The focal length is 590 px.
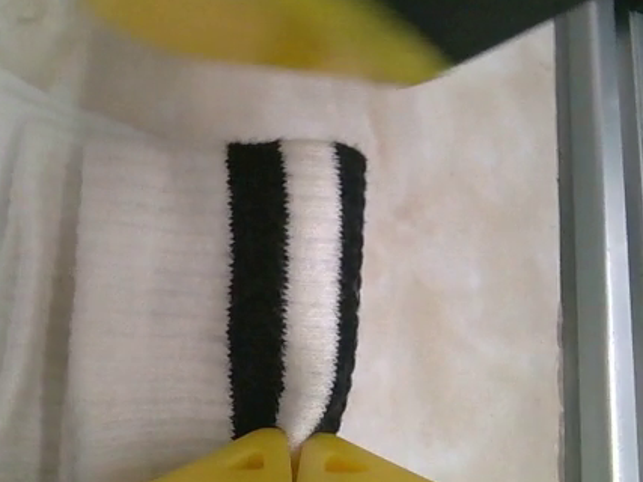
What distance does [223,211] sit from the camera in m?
0.097

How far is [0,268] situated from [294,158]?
56 millimetres

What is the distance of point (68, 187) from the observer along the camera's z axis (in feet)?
0.360

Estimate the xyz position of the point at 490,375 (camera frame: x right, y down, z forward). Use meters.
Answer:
(0.040, 0.032, 0.143)

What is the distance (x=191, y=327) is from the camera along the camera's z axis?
95mm

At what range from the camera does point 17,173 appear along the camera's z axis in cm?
10.6

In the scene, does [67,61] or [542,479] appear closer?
[67,61]

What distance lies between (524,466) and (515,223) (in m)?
0.060

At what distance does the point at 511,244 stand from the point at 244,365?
89 mm

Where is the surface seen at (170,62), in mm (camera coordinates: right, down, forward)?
(-32, -38, 124)

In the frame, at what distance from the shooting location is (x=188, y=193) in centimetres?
9.7

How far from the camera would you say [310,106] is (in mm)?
137

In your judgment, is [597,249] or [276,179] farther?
[597,249]

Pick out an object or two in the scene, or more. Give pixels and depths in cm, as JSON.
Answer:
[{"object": "white sock", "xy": [142, 321], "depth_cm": 9.4}]

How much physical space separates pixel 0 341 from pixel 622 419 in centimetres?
15.1

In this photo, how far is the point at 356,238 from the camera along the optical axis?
0.099m

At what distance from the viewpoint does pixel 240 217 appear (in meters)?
0.096

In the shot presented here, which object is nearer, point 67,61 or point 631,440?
point 67,61
